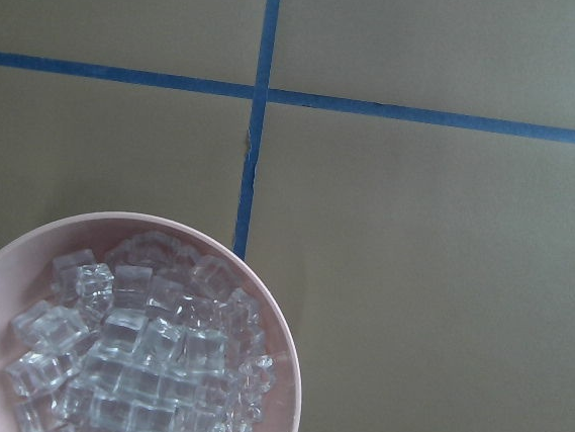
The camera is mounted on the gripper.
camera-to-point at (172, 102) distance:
349 millimeters
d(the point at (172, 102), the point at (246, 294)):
155 millimeters
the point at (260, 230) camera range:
352 millimeters
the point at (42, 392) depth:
296 millimeters
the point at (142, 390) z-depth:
294 millimeters
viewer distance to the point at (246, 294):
307 millimeters
